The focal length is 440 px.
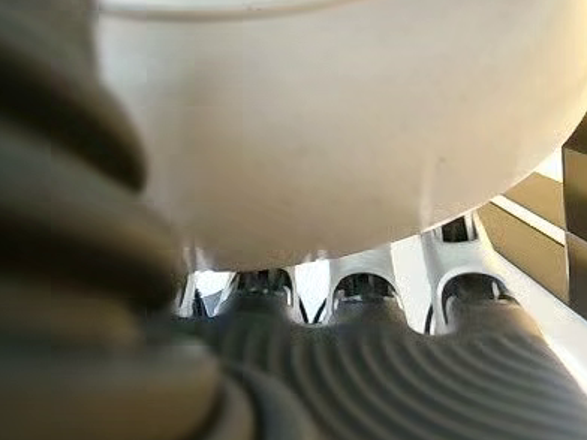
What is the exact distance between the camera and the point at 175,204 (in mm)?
89

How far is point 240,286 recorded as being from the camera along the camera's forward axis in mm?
95

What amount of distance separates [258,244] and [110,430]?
48 millimetres

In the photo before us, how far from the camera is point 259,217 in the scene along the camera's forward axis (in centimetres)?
9.0

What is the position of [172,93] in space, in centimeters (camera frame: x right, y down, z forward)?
(-2.4, -2.5, 8.6)

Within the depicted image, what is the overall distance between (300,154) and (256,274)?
0.091 ft

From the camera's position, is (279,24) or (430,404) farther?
(279,24)

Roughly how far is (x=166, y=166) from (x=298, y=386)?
0.048 metres

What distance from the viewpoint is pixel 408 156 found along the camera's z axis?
0.086 meters

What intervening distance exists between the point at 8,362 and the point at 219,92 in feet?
0.190

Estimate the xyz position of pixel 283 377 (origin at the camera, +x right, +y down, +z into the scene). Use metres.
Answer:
(-0.001, 0.022, 0.065)

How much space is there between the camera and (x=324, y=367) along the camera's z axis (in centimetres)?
6.6

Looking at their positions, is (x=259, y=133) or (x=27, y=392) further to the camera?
(x=259, y=133)

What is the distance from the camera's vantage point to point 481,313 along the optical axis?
8.5 centimetres

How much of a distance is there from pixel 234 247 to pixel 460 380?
0.161 feet

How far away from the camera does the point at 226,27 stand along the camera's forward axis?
8.6 centimetres

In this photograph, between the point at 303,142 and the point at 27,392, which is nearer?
the point at 27,392

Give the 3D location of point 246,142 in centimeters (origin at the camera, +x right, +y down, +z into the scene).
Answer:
(-0.9, -1.5, 8.5)

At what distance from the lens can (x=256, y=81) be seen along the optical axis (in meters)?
0.085

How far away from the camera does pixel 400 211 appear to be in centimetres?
9.0

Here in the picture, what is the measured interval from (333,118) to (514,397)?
53mm
